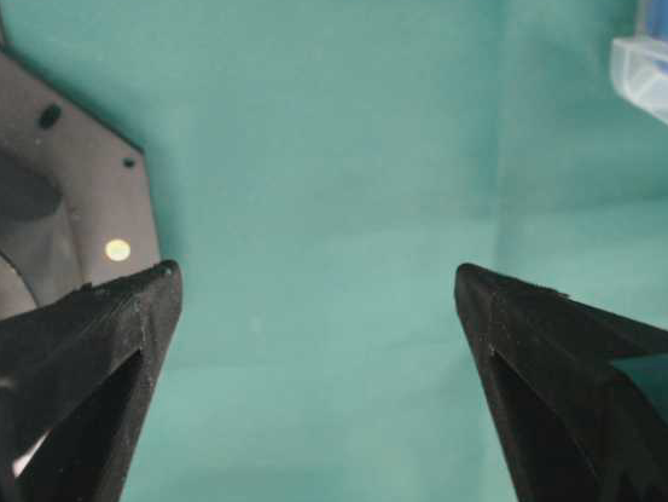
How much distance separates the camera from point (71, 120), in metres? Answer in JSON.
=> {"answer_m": 0.339}
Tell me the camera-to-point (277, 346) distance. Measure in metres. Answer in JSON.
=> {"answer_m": 0.432}
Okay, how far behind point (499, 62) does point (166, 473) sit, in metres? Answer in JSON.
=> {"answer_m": 0.084}
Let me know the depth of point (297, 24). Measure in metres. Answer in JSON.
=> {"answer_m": 0.354}
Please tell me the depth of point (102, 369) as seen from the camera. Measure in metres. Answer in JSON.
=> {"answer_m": 0.122}
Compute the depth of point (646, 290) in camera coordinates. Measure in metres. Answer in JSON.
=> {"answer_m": 0.452}
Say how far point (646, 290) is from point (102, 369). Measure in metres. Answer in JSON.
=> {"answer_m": 0.396}
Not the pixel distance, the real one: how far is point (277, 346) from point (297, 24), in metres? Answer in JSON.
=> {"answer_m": 0.177}
